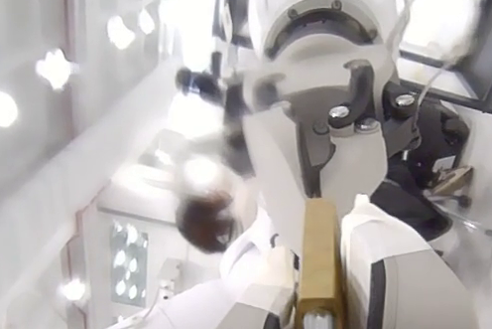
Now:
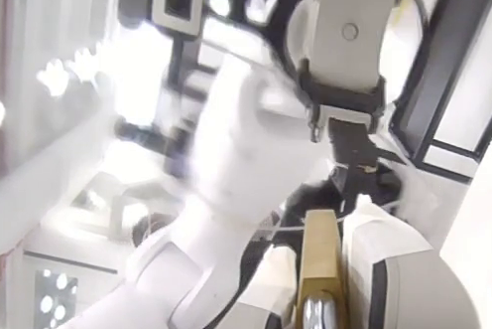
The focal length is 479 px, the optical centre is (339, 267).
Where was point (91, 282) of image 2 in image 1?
[160, 237]
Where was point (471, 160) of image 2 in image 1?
out of view
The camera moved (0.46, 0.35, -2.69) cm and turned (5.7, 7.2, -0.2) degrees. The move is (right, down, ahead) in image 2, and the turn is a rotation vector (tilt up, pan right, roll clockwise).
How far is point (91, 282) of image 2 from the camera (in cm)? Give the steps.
Match in image 1: (160, 237)
Lens distortion: small
Corrected for the turn = (160, 237) rotated by (-5.7, -7.2, 0.2) degrees = (88, 284)
Disparity in x = 88 - 91 = -3 px, too small to triangulate
Depth: about 535.7 cm
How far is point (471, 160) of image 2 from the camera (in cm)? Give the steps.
Match in image 1: out of view, so can't triangulate
Depth: about 153.2 cm
